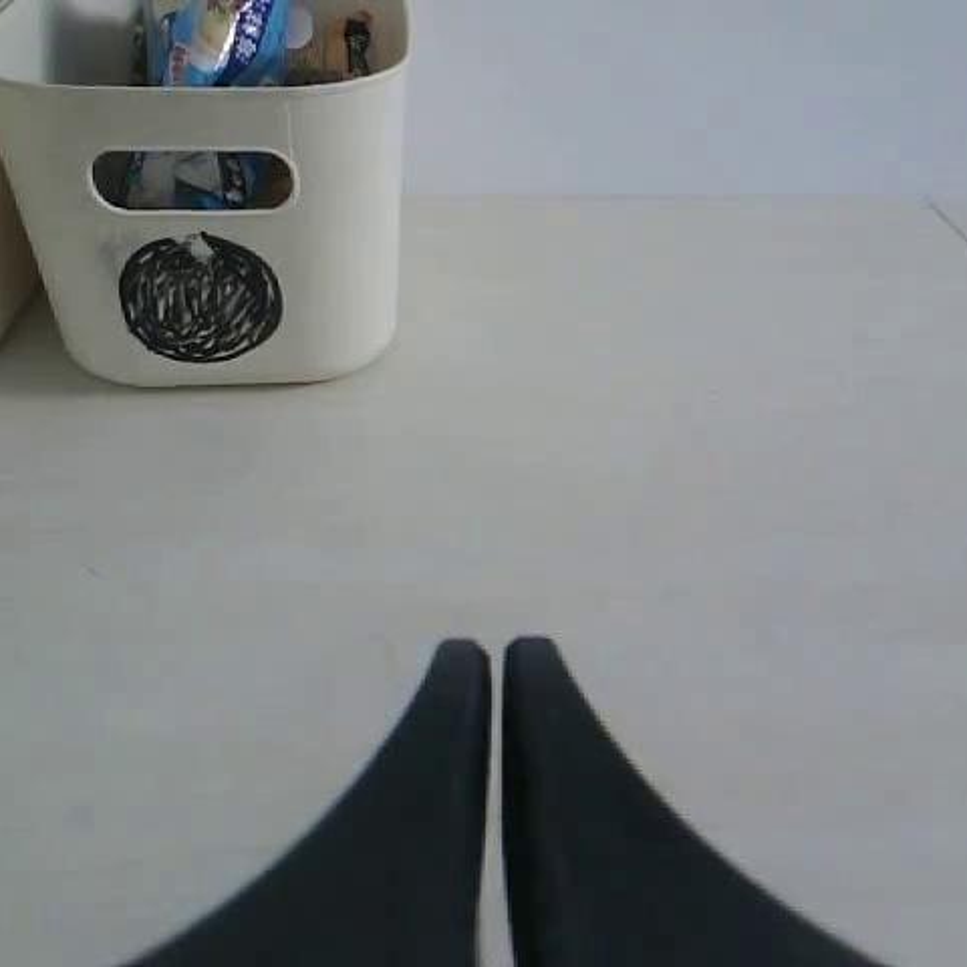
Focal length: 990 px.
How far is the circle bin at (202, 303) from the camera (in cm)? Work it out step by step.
Real span: about 15.6 cm
Edges: (17, 193), (399, 193)
Span in the image = 399 - 17 = 382 px
Distance = focal length * real span / span in the image = 990 * 15.6 / 382 = 40.4 cm
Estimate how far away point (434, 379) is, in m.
0.480
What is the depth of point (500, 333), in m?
0.518
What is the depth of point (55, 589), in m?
0.359
